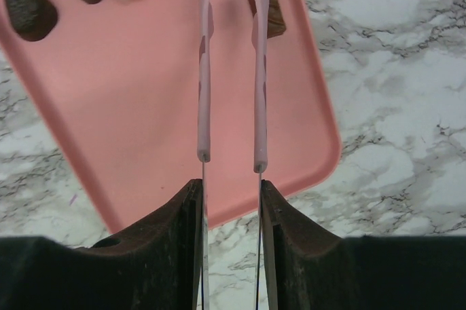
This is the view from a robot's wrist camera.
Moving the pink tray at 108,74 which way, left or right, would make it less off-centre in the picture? Right
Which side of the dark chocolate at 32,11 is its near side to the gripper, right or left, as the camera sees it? Right
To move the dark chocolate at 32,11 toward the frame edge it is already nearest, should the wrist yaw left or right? Right
